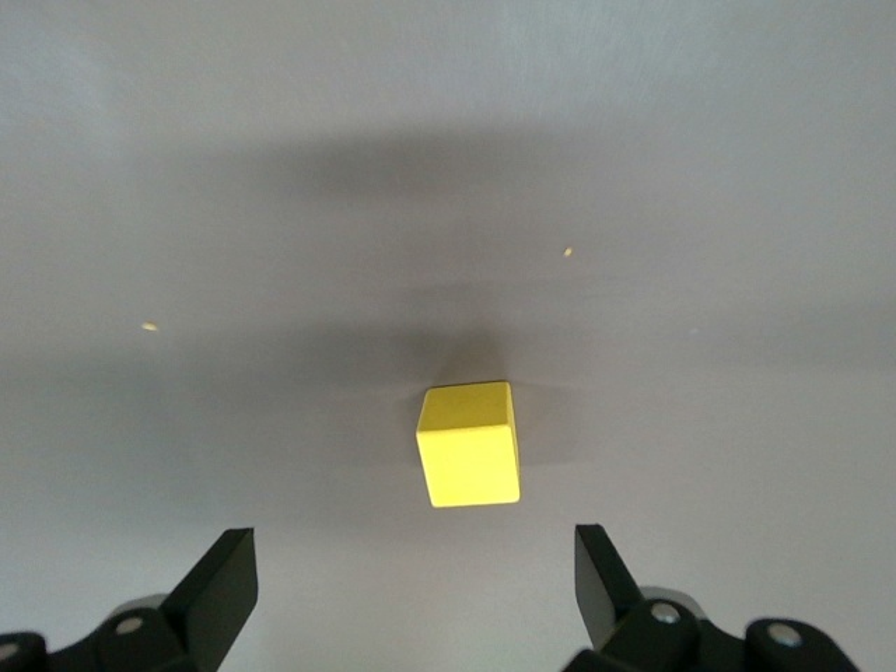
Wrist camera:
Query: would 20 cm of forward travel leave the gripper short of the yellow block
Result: nope
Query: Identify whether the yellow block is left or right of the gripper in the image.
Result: Confirmed: right.
